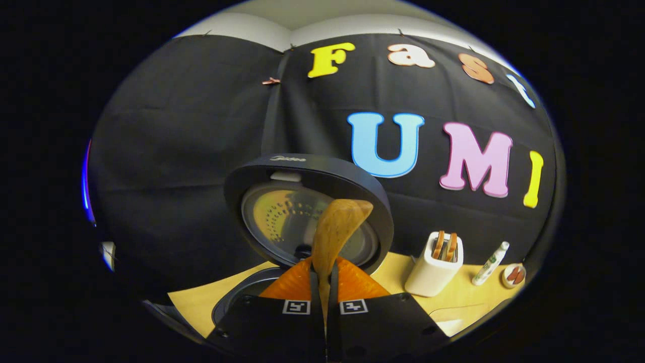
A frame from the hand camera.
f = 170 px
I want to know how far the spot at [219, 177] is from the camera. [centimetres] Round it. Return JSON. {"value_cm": 87}
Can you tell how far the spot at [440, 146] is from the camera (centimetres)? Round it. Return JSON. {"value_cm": 52}
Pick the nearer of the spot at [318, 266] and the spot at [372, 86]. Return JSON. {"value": "spot at [318, 266]"}
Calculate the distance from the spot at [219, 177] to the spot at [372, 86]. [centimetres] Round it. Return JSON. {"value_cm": 104}
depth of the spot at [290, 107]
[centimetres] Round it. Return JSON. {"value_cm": 77}
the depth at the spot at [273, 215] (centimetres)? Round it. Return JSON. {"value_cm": 21}
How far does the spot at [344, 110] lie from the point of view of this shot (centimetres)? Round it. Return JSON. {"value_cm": 70}
